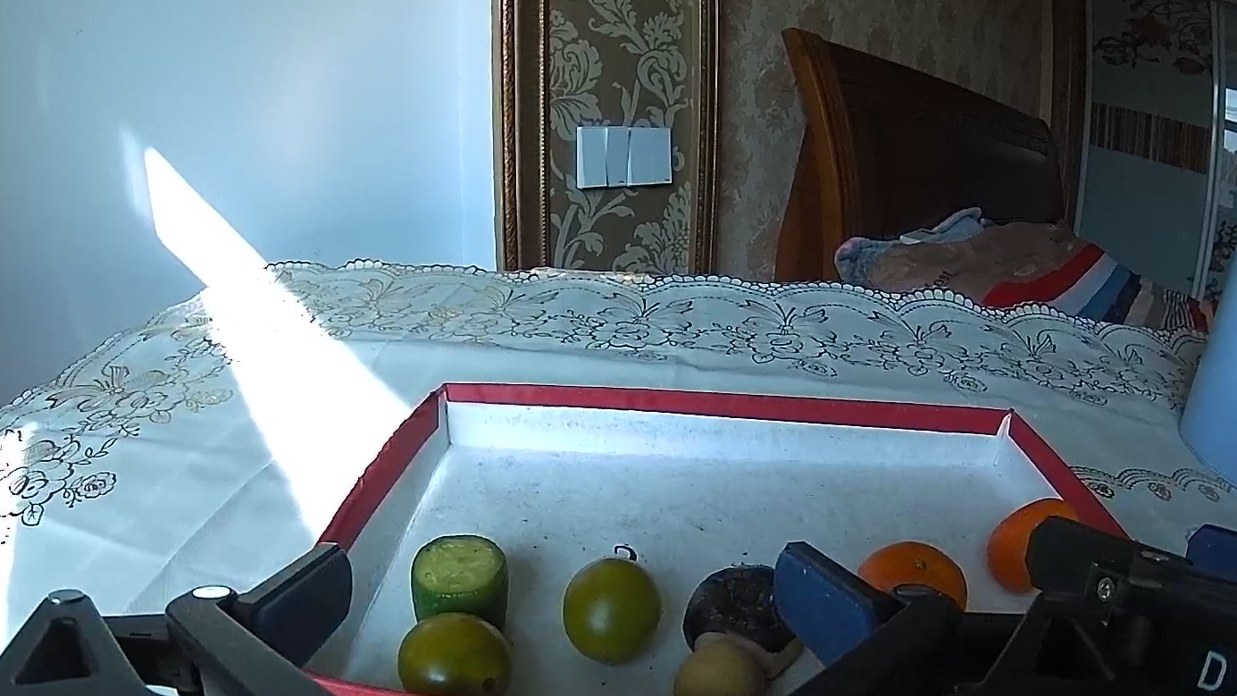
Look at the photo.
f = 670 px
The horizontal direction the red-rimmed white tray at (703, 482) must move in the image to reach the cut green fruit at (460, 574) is left.
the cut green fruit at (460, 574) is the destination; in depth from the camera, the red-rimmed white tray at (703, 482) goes closer
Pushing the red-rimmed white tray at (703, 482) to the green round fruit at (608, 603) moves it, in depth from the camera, closer
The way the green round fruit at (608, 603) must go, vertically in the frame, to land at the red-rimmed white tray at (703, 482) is up.
